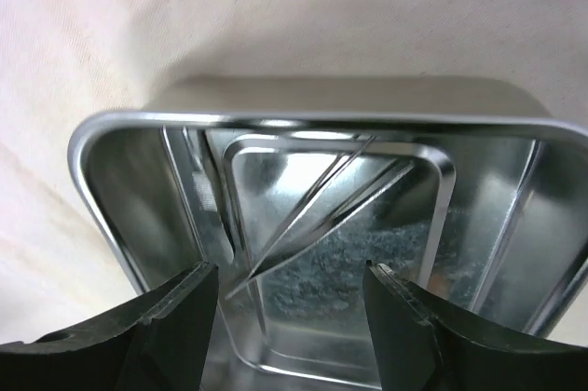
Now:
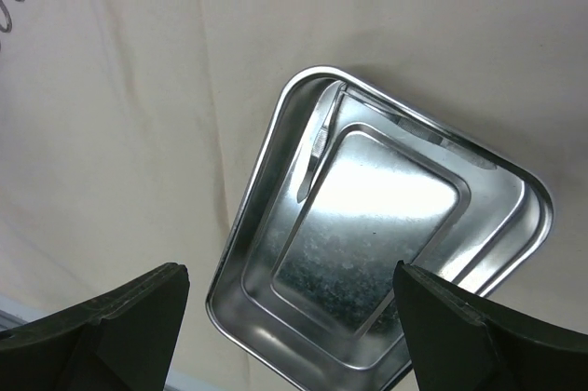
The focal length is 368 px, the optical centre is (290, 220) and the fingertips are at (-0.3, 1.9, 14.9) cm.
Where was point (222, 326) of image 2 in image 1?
out of view
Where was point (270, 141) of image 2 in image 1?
[115, 238]
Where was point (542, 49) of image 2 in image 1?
out of view
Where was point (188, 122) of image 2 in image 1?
[57, 233]
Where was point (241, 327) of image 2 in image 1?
out of view
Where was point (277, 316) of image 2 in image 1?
[301, 371]
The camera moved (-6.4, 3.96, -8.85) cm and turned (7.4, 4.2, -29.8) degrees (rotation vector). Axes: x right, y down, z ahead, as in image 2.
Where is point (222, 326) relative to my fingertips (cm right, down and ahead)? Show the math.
Match in image 1: out of view, so can't triangulate
Estimated depth ≈ 31.6 cm
Right of the camera = (x - centre x) × depth / focal length = (222 - 290) × 31.6 / 368 = -5.8 cm
Down from the camera = (y - centre y) × depth / focal length = (326 - 220) × 31.6 / 368 = 9.1 cm
Offset = (right, down, depth) - fingertips = (-5.8, 9.1, 31.6) - (-0.3, 1.9, 14.9) = (-5.5, 7.2, 16.7) cm
Is that point where the fingertips would close? no
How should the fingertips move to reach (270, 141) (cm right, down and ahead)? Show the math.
Match in image 1: (115, 238)
Lens distortion: small
With the camera's turn undone = (115, 238) rotated by (-7.4, -4.2, 29.8) degrees = (85, 185)
Disparity in x = 85 - 270 = -185 px
Pixels from centre = 85 - 290 = -205 px
Depth = (focal length × move right - pixels from centre × move ahead) / disparity = (368 × (-6.4) - (-205) × (-8.85)) / (-185) = (-2355.2 - 1814.25) / (-185) = -4169.45 / (-185) = 22.5 cm
Right of the camera = (x - centre x) × depth / focal length = (270 - 290) × 22.5 / 368 = -1.2 cm
Down from the camera = (y - centre y) × depth / focal length = (141 - 220) × 22.5 / 368 = -4.8 cm
Offset = (right, down, depth) - fingertips = (-1.2, -4.8, 22.5) - (-0.3, 1.9, 14.9) = (-0.9, -6.7, 7.6) cm
Is that point where the fingertips would close? no
